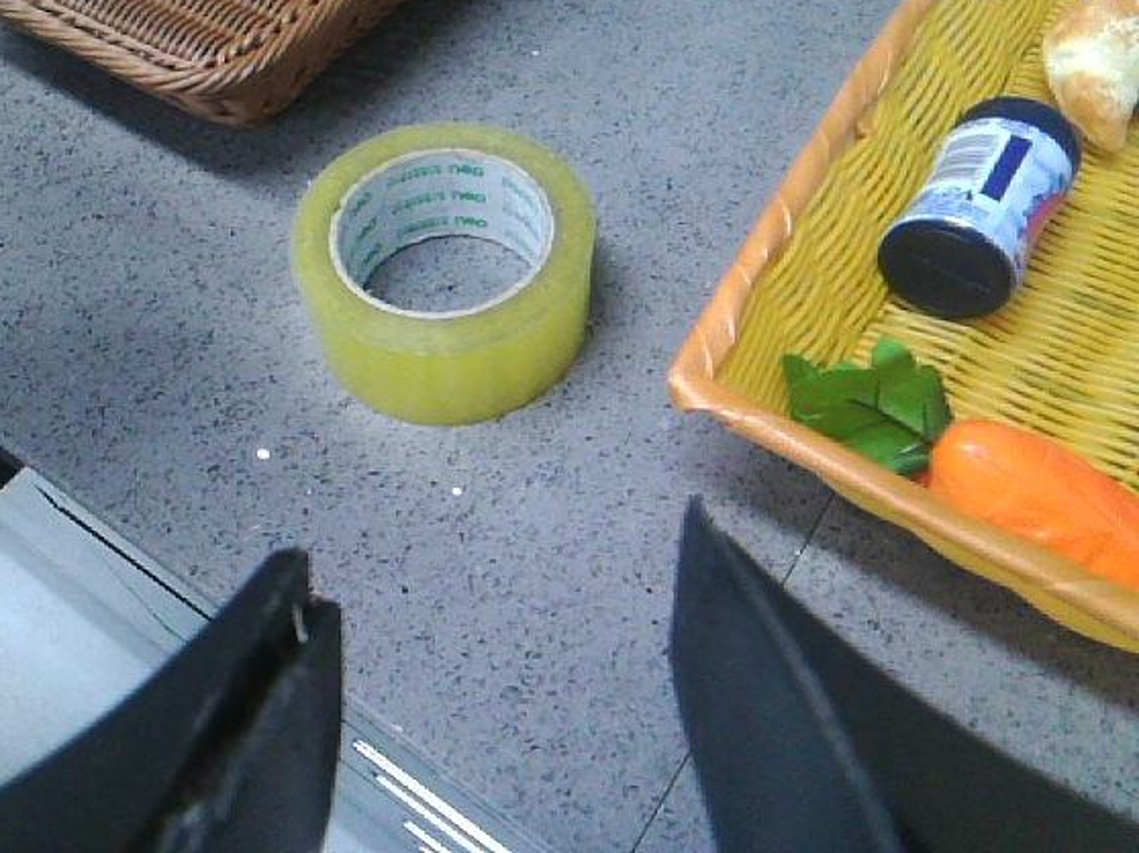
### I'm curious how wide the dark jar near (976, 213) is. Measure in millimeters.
The dark jar near (976, 213) measures 42 millimeters across.

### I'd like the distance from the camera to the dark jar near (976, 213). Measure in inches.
The estimated depth of the dark jar near (976, 213) from the camera is 13.5 inches.

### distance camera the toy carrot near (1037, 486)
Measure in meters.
The camera sees the toy carrot near (1037, 486) at a depth of 0.294 meters.

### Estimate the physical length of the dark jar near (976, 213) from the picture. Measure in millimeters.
The physical length of the dark jar near (976, 213) comes to roughly 88 millimeters.

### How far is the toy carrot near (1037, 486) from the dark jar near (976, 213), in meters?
Between the toy carrot near (1037, 486) and the dark jar near (976, 213), the distance is 0.099 meters.

